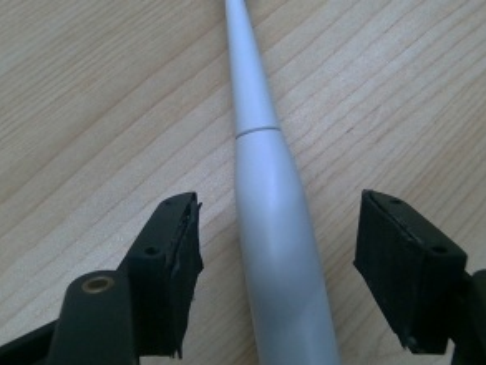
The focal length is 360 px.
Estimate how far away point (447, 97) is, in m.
0.135
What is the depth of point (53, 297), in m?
0.132
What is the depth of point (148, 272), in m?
0.070
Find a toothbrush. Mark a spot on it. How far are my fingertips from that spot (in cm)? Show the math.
Where the fingertips would meet: pixel (273, 223), depth: about 11.4 cm
Toothbrush: pixel (294, 334), depth: about 10.5 cm
Ahead = object depth - fingertip depth = 10.5 - 11.4 = -0.9 cm
Right of the fingertips: about 0.6 cm
Down from the fingertips: about 3.2 cm
Straight-line distance = sqrt(ahead^2 + right^2 + down^2) = sqrt((-0.9)^2 + 0.6^2 + 3.2^2) = 3.4 cm
